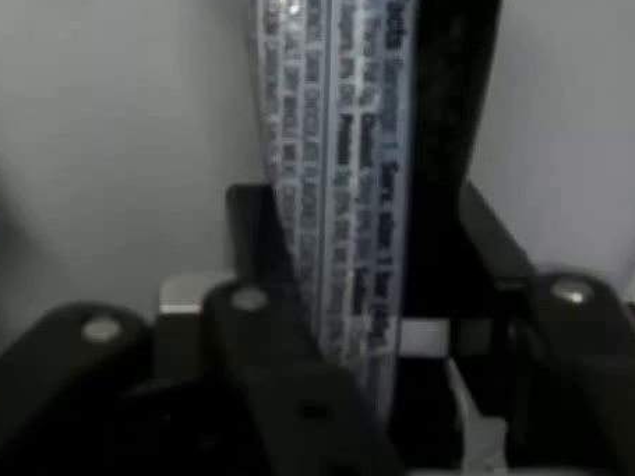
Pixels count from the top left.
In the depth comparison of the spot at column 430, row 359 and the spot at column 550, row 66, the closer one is the spot at column 430, row 359.
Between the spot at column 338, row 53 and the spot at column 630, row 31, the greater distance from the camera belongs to the spot at column 630, row 31.
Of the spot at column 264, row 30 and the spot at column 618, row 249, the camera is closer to the spot at column 264, row 30.
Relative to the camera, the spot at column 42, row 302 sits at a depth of 22.2 centimeters.
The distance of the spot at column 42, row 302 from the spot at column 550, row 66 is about 12.0 centimeters.
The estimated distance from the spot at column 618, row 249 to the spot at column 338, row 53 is 10.7 centimeters.
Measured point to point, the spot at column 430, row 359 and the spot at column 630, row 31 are 9.3 centimeters apart.
